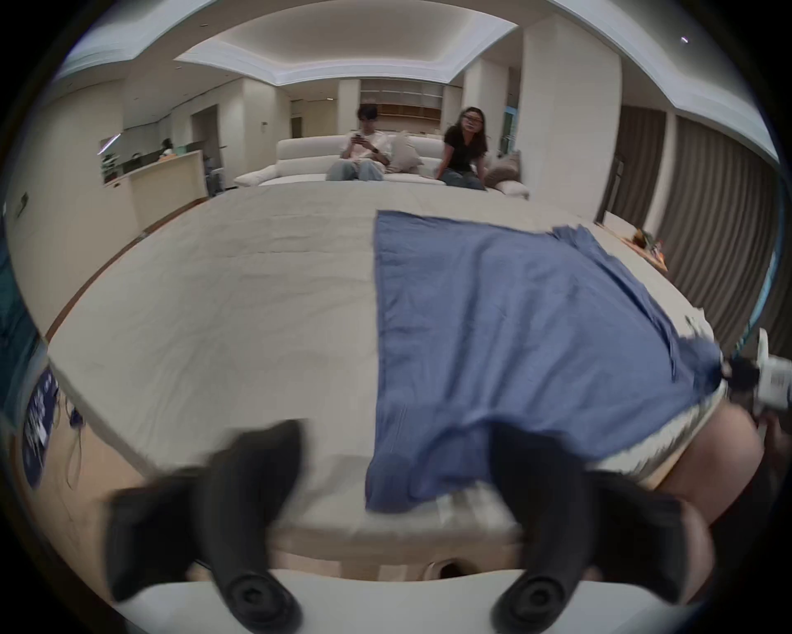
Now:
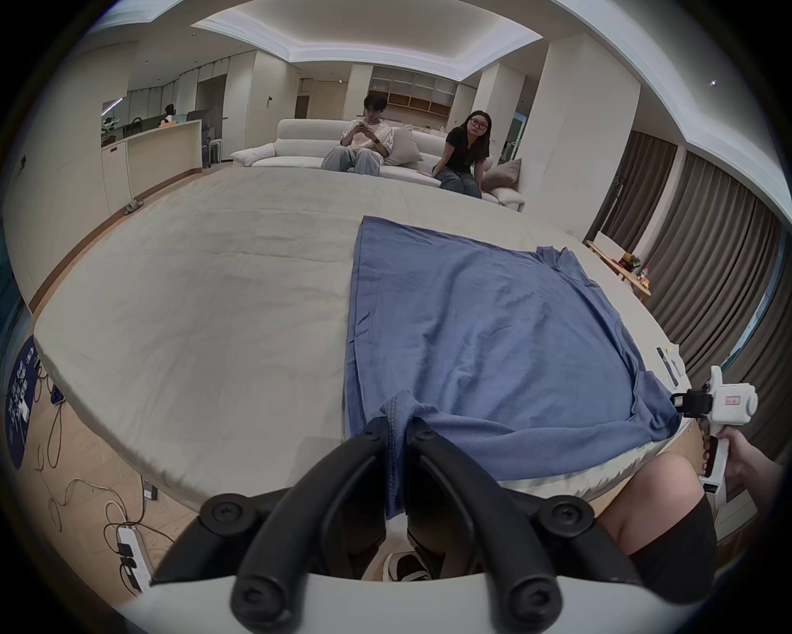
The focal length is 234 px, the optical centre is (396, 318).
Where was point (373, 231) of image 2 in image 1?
[388, 223]
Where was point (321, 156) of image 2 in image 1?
[324, 172]
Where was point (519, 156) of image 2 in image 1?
[517, 148]
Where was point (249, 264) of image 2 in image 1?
[267, 262]
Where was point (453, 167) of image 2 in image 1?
[455, 167]
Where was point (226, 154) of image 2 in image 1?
[230, 181]
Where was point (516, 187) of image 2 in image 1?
[519, 179]
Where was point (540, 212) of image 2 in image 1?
[547, 199]
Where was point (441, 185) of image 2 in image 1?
[446, 184]
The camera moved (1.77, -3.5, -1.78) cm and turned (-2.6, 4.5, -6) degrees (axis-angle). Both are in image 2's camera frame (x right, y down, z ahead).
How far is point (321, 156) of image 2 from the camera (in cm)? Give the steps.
In image 1: (324, 172)
Lens distortion: too large to triangulate
Estimated depth ≈ 191.9 cm
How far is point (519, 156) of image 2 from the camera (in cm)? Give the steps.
In image 1: (517, 148)
Lens distortion: too large to triangulate
Estimated depth ≈ 174.1 cm
